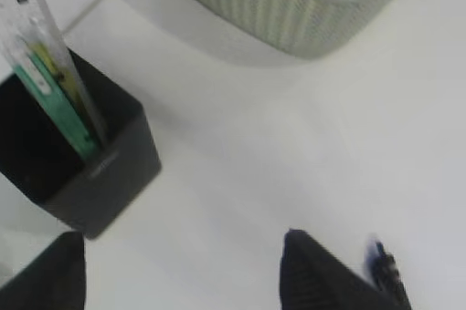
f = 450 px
On which side, left or right, of the fingers is the holder at 5,127? Answer: Left
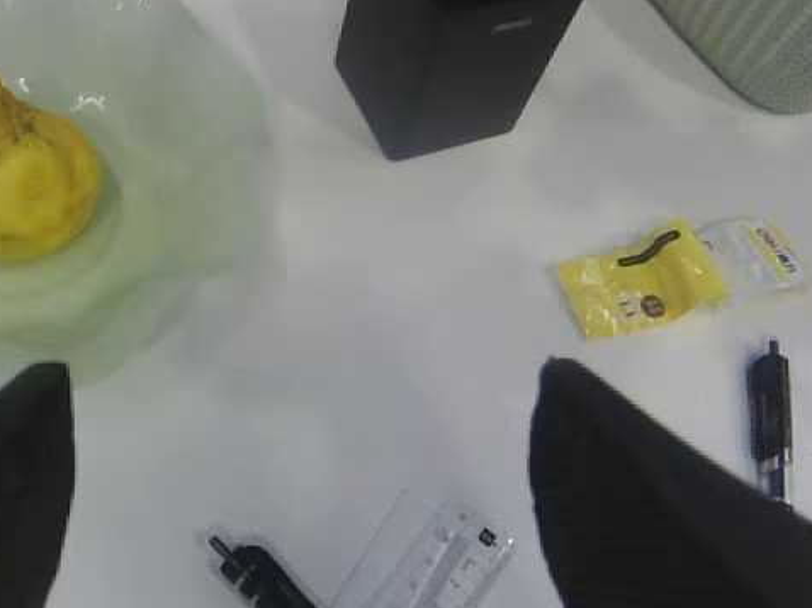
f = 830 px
On which side, left or right, of the fingers is the yellow pear at 5,172? Answer: Left
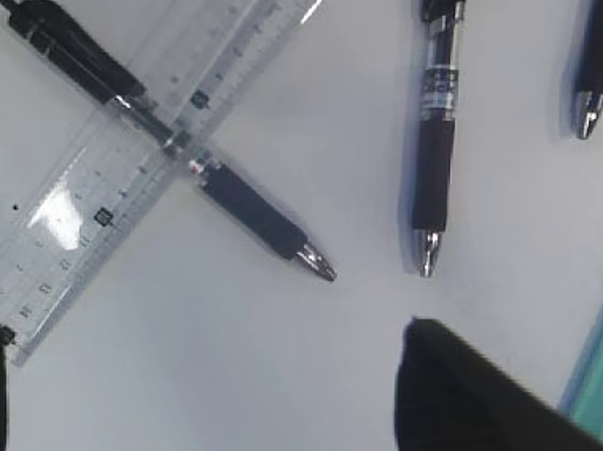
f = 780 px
On which side, left or right, of the fingers is the ruler at 228,23? Answer: Right
